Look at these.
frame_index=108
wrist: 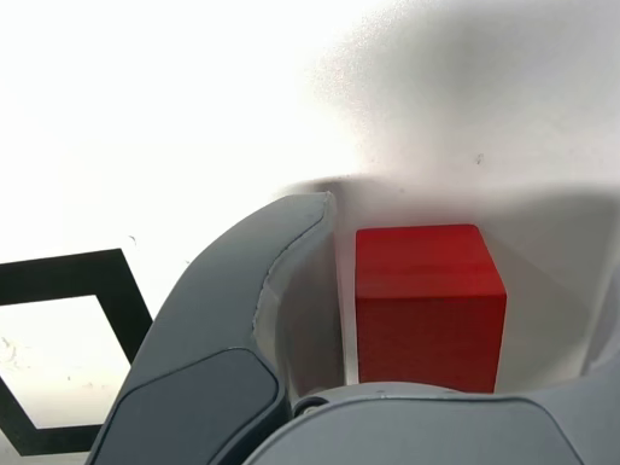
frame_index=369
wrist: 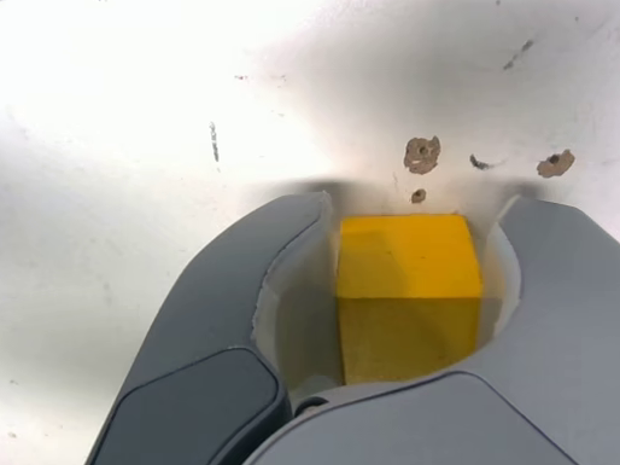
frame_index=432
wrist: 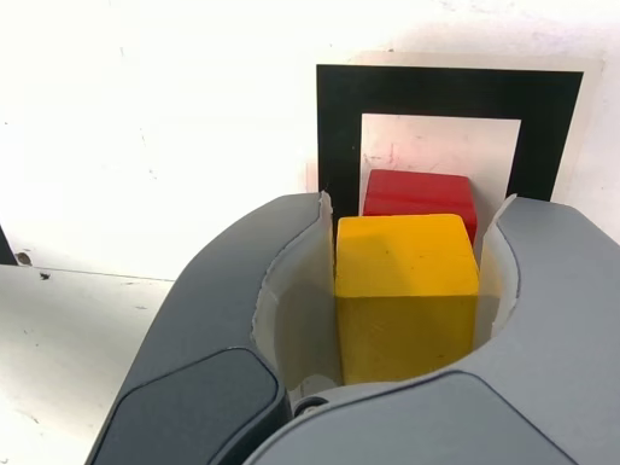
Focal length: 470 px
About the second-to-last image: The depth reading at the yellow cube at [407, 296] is 12 cm.
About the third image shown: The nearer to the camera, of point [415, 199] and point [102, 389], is point [415, 199].
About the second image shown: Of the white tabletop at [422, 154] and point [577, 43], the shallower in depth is point [577, 43].
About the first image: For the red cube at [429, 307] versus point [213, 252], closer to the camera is point [213, 252].
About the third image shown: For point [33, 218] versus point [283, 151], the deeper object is point [33, 218].
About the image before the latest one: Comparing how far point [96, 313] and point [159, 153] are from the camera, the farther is point [96, 313].
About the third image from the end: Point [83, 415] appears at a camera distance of 22 cm.
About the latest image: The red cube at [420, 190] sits 18 cm from the camera.
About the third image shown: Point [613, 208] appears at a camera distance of 19 cm.
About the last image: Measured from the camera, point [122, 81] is 20 cm away.
